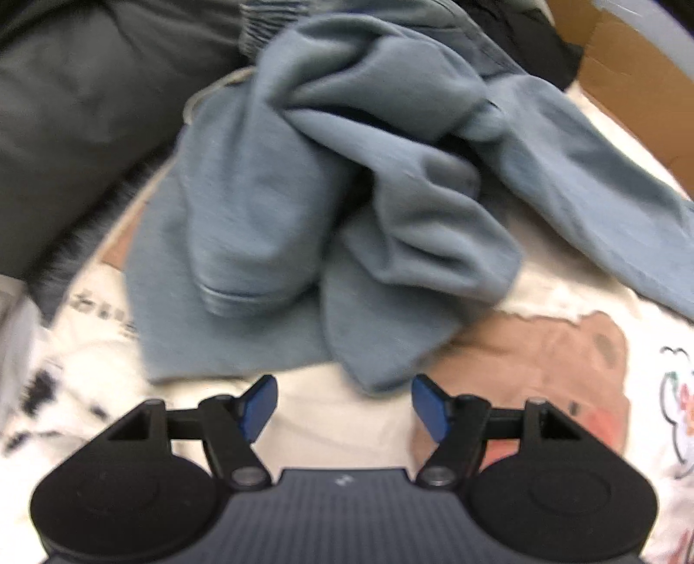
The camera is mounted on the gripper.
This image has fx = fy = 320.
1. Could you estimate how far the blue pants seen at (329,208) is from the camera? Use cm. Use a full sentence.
The blue pants seen at (329,208) appears at a camera distance of 16.3 centimeters.
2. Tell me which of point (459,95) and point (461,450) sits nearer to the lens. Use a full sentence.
Between point (459,95) and point (461,450), the lens is nearest to point (461,450).
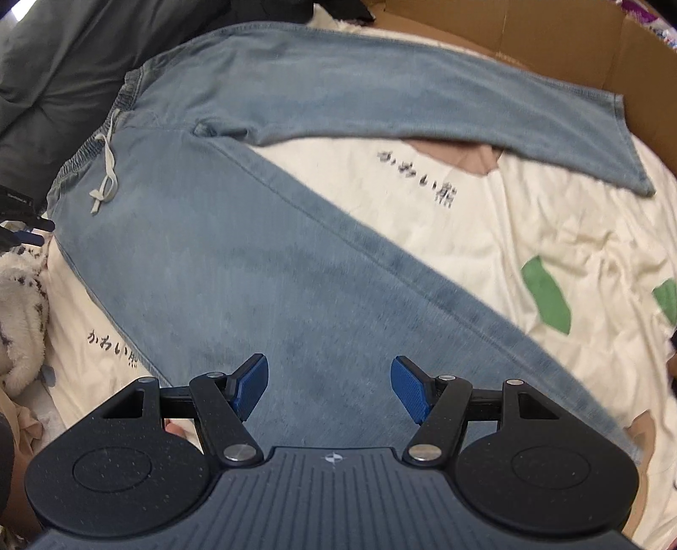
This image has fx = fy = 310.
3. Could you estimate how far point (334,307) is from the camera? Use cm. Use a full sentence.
Point (334,307) appears at a camera distance of 27.2 centimeters.
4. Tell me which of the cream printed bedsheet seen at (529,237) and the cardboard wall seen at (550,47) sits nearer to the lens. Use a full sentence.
Between the cream printed bedsheet seen at (529,237) and the cardboard wall seen at (550,47), the lens is nearest to the cream printed bedsheet.
